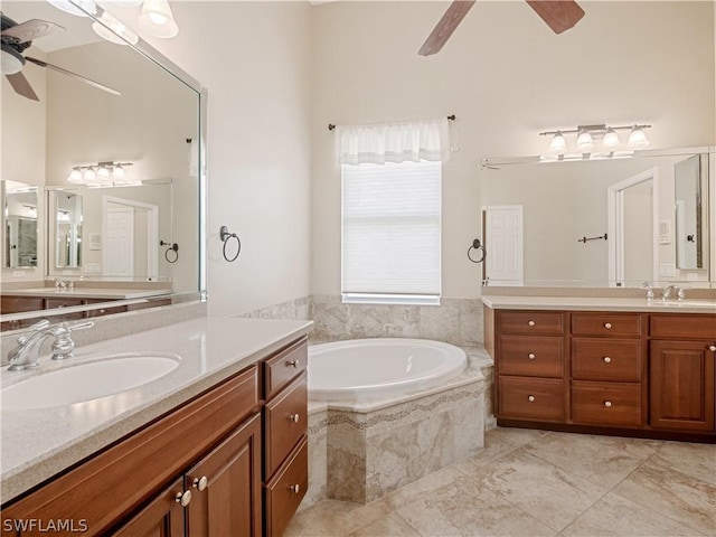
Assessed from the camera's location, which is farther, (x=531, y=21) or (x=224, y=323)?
(x=531, y=21)

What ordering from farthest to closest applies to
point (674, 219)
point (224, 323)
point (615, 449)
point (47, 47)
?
point (674, 219), point (615, 449), point (224, 323), point (47, 47)

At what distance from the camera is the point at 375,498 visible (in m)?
1.81

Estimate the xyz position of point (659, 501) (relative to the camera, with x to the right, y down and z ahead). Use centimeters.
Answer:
(143, 111, 178)

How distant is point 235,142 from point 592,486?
2.67 metres

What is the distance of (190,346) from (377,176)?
239 cm

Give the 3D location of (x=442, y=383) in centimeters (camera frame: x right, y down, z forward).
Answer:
(48, 65, 212)

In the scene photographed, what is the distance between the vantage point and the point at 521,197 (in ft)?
9.79

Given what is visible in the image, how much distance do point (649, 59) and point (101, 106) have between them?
3.61 m

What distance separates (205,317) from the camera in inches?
73.0

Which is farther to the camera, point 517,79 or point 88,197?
point 517,79

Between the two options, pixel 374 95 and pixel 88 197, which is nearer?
pixel 88 197

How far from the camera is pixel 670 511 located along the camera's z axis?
1706mm

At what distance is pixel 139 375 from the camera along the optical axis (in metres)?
1.07

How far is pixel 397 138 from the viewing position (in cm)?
313

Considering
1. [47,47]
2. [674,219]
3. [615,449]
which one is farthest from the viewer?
[674,219]

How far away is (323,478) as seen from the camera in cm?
182

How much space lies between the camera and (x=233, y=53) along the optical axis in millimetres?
2174

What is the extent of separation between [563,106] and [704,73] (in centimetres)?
99

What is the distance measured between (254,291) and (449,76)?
2.35 meters

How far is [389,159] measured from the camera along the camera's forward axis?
3145mm

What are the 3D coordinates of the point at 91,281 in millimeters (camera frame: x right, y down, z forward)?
(-932, 45, 1309)

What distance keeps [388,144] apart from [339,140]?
1.44ft
